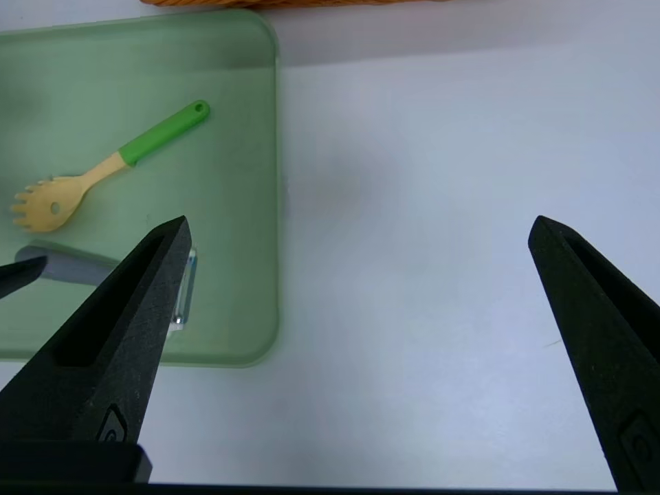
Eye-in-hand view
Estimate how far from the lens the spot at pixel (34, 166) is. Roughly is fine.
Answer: 0.36 m
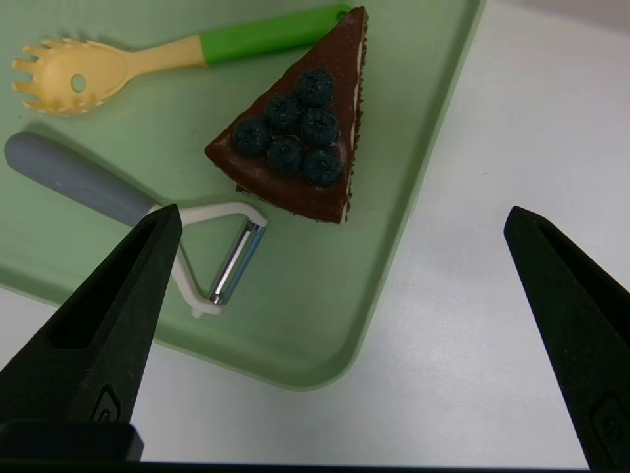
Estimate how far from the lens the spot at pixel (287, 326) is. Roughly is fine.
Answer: 0.24 m
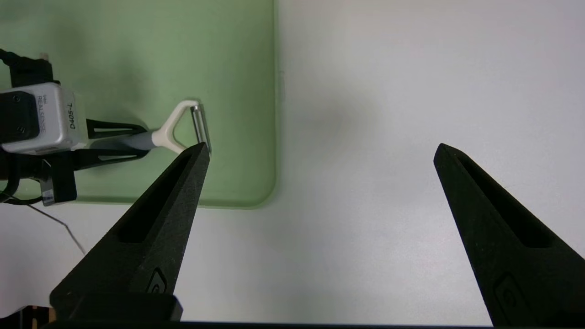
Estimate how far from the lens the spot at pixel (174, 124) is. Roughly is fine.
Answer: 0.33 m
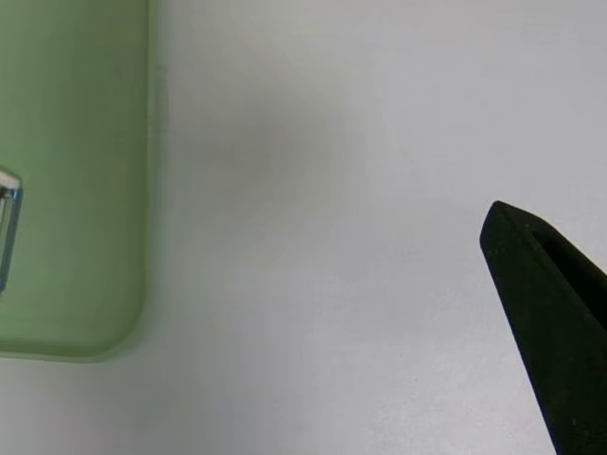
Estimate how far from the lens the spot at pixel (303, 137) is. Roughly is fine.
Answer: 0.30 m
